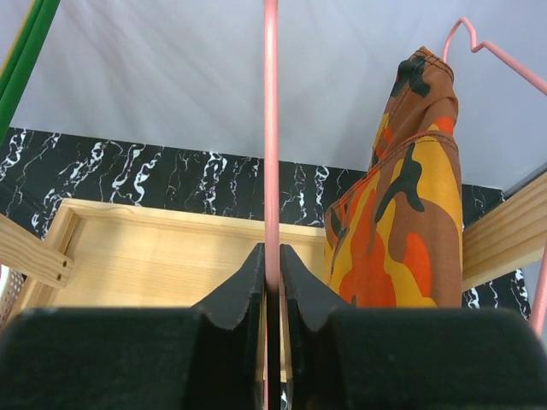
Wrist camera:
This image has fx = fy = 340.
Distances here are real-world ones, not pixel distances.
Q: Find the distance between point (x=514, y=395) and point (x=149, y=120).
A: 66.4 cm
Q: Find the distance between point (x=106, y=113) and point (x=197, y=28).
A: 27.9 cm
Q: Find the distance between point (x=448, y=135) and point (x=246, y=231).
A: 37.0 cm
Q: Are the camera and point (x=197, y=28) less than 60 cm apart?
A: yes
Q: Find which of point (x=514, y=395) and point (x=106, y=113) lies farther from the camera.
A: point (x=106, y=113)
